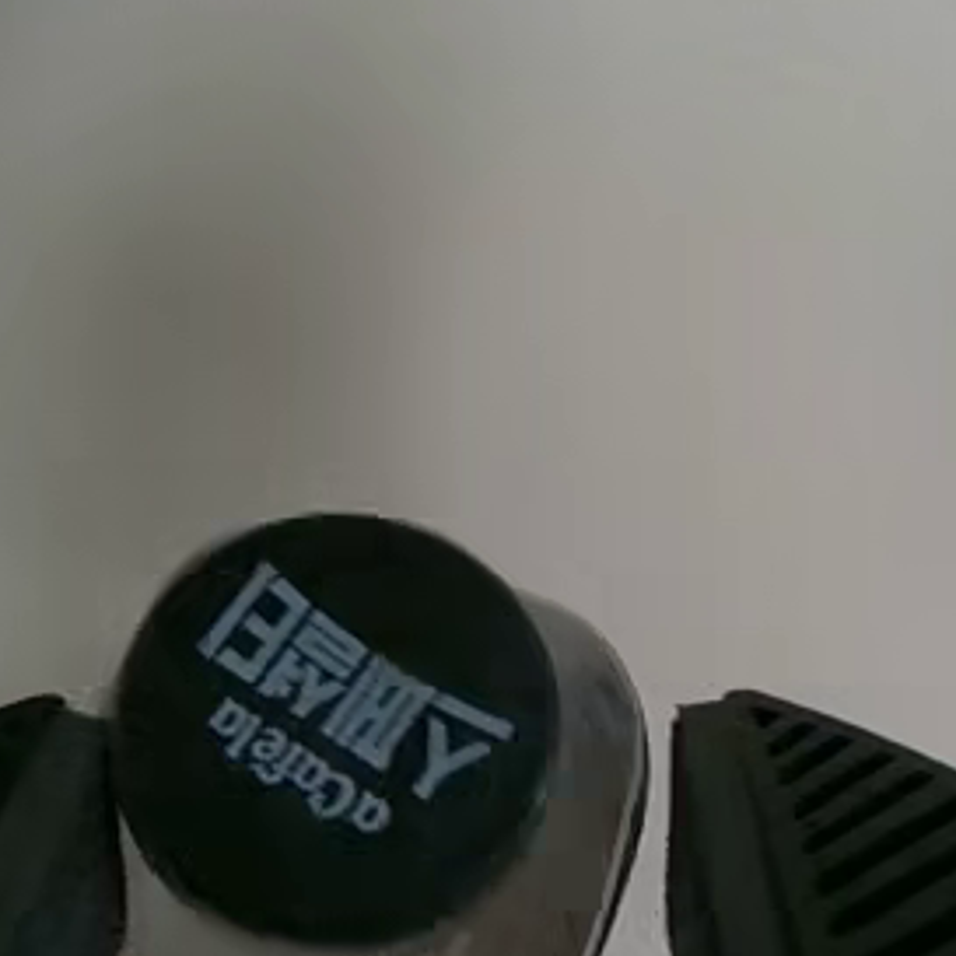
Query: I'm wondering whether the black cap located at (x=337, y=709) is less wide than 6 cm.
A. No B. Yes
Result: B
Query: Find the depth of the black cap located at (x=337, y=709).
A. 11.7 cm B. 5.3 cm
Result: A
